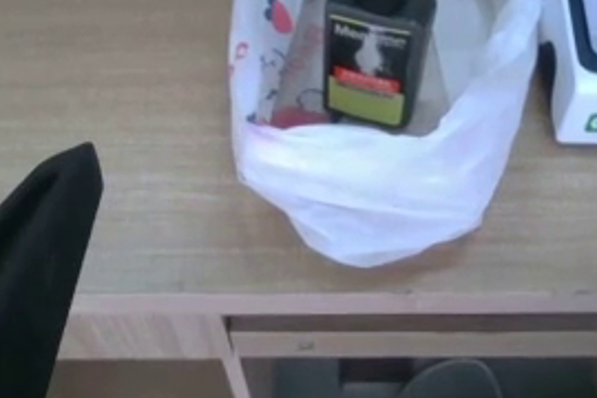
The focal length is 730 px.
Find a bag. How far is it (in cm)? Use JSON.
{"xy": [376, 193], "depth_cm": 38.2}
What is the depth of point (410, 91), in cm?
45.2
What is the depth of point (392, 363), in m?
1.105
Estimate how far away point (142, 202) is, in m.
0.452
